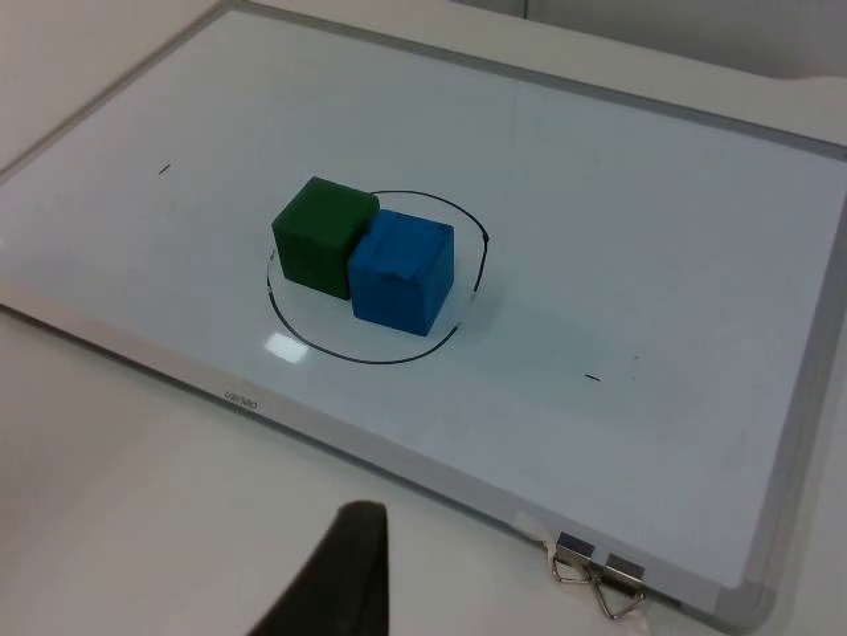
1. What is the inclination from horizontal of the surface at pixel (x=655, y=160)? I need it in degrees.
about 1 degree
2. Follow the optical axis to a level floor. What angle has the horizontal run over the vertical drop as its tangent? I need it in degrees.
about 42 degrees
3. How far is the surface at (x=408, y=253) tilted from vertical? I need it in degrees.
about 89 degrees
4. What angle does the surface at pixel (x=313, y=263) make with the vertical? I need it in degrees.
about 0 degrees
